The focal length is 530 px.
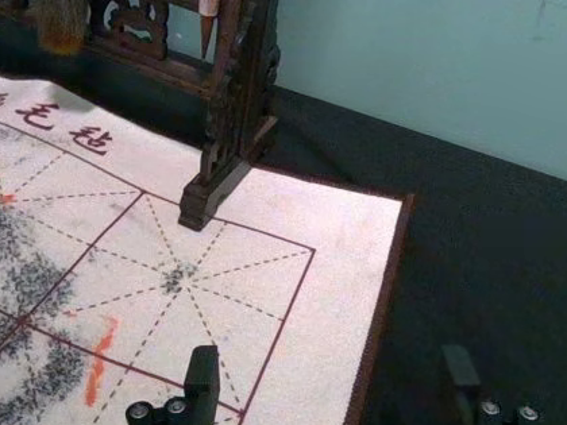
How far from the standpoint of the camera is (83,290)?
9.56 inches

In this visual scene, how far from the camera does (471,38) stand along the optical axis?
34.8 cm

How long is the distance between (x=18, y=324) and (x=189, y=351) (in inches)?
2.81

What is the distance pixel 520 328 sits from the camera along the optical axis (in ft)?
0.87

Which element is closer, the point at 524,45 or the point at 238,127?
the point at 238,127

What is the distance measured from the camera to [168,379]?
0.715 feet

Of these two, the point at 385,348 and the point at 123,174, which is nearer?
the point at 385,348

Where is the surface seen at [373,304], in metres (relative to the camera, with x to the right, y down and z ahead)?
(0.044, 0.045, 0.260)

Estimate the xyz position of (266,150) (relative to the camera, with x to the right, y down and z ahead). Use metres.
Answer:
(-0.011, -0.040, 0.341)

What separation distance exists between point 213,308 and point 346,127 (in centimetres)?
18.6

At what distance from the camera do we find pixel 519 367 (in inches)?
9.72

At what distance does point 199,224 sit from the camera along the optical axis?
0.921 feet

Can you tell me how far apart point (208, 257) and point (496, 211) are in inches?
7.28

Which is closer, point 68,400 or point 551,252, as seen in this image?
point 68,400

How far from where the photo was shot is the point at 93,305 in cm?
23.8

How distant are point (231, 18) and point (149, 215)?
0.11m

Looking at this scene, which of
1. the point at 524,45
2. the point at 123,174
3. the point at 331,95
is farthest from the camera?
the point at 331,95

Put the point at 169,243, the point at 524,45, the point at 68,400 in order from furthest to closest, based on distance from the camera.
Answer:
the point at 524,45
the point at 169,243
the point at 68,400

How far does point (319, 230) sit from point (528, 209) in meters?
0.15

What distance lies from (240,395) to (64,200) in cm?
13.9

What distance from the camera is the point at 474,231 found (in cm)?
31.5

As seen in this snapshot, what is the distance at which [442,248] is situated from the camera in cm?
29.9

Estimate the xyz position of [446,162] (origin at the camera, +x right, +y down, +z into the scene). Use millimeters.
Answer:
(113, -35, 365)
